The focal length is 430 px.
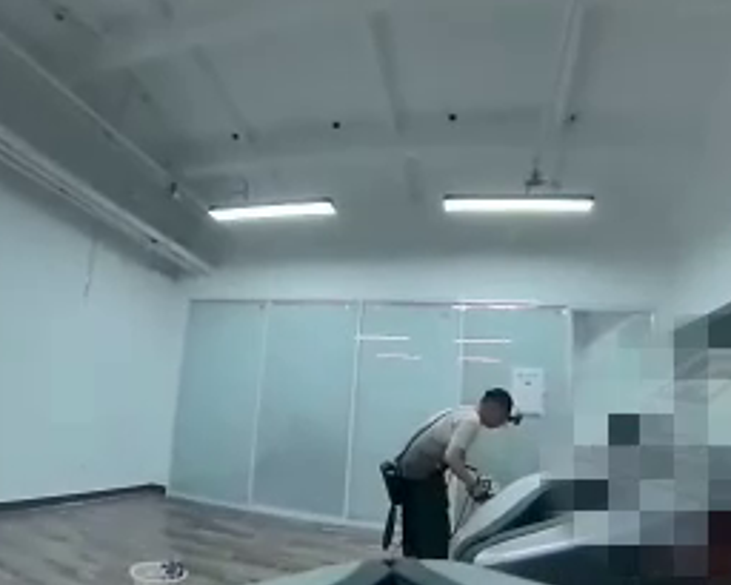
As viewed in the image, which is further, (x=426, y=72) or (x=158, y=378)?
(x=158, y=378)

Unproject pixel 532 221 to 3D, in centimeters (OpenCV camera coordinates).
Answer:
(185.0, -82.7, 466.7)

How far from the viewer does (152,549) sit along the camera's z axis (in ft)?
8.757

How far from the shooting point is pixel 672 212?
13.837ft

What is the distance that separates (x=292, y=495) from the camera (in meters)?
4.255

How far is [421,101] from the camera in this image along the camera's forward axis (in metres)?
3.701

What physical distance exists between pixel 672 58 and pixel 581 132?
41.53 inches

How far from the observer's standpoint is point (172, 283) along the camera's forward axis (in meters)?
5.172

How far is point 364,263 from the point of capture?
16.137 feet

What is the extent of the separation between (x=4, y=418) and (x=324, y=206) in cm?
327.5

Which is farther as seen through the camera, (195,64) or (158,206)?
(158,206)

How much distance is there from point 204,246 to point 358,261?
6.384 feet

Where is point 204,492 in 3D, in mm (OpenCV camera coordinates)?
(-1881, 2252, 4479)

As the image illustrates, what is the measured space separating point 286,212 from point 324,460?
253.3 centimetres

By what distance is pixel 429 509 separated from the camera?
2.228 meters

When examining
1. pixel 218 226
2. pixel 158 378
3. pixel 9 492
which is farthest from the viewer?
pixel 218 226

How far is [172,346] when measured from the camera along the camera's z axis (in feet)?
16.614

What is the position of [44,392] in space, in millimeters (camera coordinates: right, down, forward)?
(-2918, 821, 3361)

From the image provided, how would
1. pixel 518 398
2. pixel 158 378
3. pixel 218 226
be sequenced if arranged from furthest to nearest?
pixel 218 226, pixel 158 378, pixel 518 398

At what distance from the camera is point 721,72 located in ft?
8.908

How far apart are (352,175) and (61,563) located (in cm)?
427.2

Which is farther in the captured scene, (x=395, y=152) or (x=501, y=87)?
(x=395, y=152)

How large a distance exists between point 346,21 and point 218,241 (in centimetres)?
324.3
